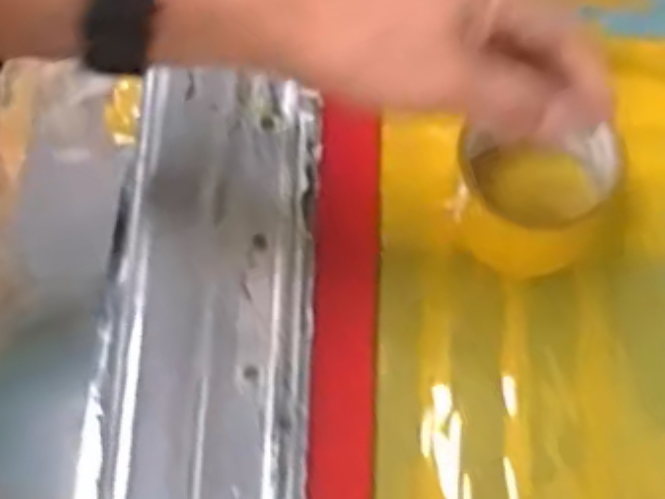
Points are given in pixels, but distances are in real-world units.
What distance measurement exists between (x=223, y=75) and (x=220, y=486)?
0.21 metres

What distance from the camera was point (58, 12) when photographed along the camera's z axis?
1.376 ft

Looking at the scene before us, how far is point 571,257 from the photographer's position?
1.965ft

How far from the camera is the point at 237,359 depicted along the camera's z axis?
21.38 inches

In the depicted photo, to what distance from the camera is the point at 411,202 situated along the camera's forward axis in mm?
612

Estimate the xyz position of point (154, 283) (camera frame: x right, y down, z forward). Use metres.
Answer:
(-0.084, 0.016, 0.536)

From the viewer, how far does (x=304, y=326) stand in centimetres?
56.7

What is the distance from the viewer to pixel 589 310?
1.915ft

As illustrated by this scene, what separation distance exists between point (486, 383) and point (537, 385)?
27 mm

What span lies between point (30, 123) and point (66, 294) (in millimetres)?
107

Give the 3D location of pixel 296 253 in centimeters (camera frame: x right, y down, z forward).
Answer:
(-1.8, 0.2, 57.9)

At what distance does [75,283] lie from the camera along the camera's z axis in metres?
0.61

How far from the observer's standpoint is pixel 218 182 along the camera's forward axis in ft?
1.87

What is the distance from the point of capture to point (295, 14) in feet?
1.40

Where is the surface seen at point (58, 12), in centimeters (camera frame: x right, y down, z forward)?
(-10.0, -8.7, 42.0)

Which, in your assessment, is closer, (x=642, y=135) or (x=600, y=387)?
(x=600, y=387)

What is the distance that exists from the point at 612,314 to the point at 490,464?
0.10m

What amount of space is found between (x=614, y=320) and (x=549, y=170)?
0.304ft

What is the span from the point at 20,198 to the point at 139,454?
0.20 m
